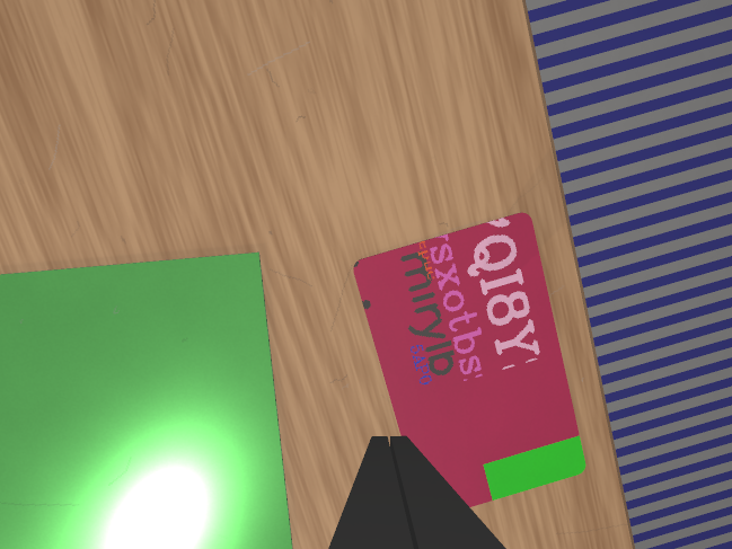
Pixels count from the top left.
camera depth of the card at column 474, row 357:
13.4 cm.
dist the card at column 474, row 357 to the point at column 139, row 384:
9.9 cm.
camera depth of the point at column 558, row 26:
100.7 cm.
the point at column 708, row 476 ↔ the point at column 731, row 206 distance:
70.7 cm.
depth to the point at column 708, row 476:
119.3 cm.
spatial distance the point at column 281, row 127 to the point at column 157, row 133:
3.4 cm.
